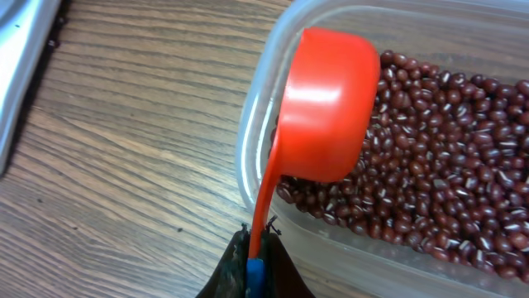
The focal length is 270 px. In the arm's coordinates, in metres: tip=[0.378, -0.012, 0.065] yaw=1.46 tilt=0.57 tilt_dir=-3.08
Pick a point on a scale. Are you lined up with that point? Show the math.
Scale: pixel (26, 15)
Spot straight below the gripper: (275, 219)
Error right in the image ≈ -0.172 m
Error up in the image ≈ 0.138 m
Image right, in the arm's axes = (cos(yaw), sin(yaw)) = (cos(1.46), sin(1.46)) = (0.111, 0.994)
Image up, in the arm's axes = (-sin(yaw), cos(yaw)) = (-0.994, 0.111)
Move = error right × image right + error up × image up = -0.172 × (0.111, 0.994) + 0.138 × (-0.994, 0.111) = (-0.156, -0.156) m
Target = tip + move = (0.378, -0.012) + (-0.156, -0.156) = (0.222, -0.168) m
Length of the move = √((-0.156)² + (-0.156)²) = 0.221 m
Lined up (within 0.02 m)? 0.221 ≥ 0.02, so no
